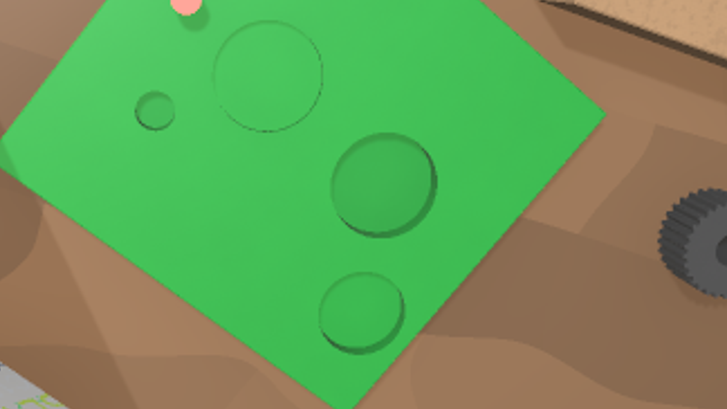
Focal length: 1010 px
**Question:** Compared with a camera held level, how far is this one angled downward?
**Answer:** 72°

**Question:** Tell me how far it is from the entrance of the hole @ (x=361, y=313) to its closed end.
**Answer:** 8 millimetres

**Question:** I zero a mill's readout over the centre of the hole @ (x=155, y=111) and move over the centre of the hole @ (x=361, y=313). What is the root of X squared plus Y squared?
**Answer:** 111 millimetres

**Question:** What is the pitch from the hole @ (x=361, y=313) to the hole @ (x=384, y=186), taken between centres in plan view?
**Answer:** 51 millimetres

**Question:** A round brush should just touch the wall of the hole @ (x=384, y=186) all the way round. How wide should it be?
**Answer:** 41 millimetres

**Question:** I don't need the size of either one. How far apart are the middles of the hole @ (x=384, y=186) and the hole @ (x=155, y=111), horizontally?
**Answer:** 90 millimetres

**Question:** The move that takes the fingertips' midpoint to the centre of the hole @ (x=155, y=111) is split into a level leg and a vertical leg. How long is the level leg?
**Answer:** 30 millimetres

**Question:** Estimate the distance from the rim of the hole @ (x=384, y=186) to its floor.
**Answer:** 9 millimetres

